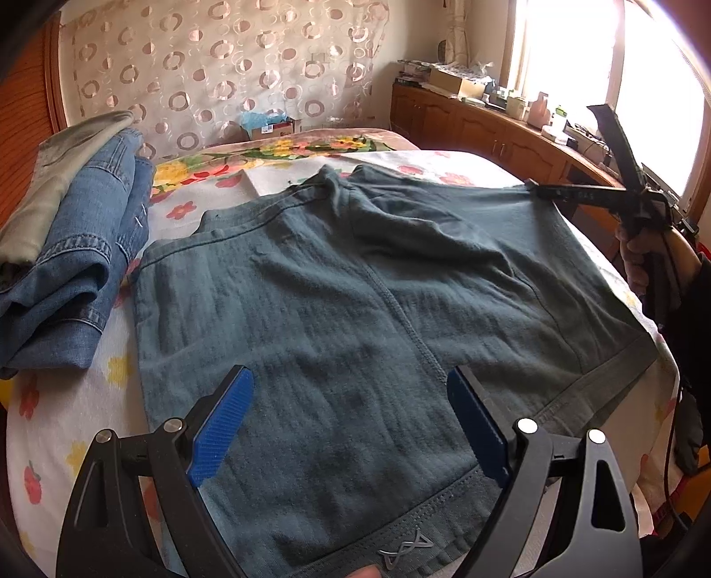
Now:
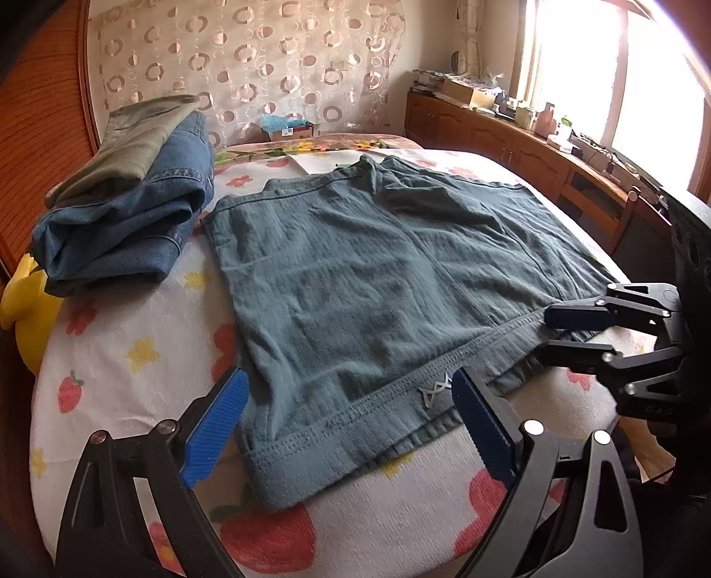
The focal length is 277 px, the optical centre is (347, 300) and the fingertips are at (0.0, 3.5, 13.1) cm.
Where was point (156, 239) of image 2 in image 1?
[69, 324]
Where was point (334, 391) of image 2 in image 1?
[271, 558]
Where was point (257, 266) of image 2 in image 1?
[173, 366]
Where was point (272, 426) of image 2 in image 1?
out of view
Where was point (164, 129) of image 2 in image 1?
[61, 179]
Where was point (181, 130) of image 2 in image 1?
[90, 169]
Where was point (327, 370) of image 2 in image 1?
[263, 526]
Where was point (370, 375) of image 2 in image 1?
[313, 544]
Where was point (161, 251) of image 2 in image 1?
[75, 341]
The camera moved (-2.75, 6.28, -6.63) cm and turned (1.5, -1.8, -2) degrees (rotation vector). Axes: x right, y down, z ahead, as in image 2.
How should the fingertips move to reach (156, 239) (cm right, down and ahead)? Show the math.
Match in image 1: (69, 324)
Lens distortion: too large to triangulate
Depth: about 18.2 cm
Right of the camera: about -15.6 cm
Down from the camera: about -4.9 cm
Offset = (right, down, depth) - fingertips = (-15.6, -4.9, 18.2) - (0.0, 3.5, 13.1) = (-15.6, -8.4, 5.1) cm
Between the fingers? no
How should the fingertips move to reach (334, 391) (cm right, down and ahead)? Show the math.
Match in image 1: (271, 558)
Lens distortion: too large to triangulate
Depth: about 14.2 cm
Right of the camera: about -0.7 cm
Down from the camera: about 4.9 cm
Offset = (right, down, depth) - fingertips = (-0.7, 4.9, 14.2) - (0.0, 3.5, 13.1) = (-0.7, 1.4, 1.1) cm
Between the fingers? maybe
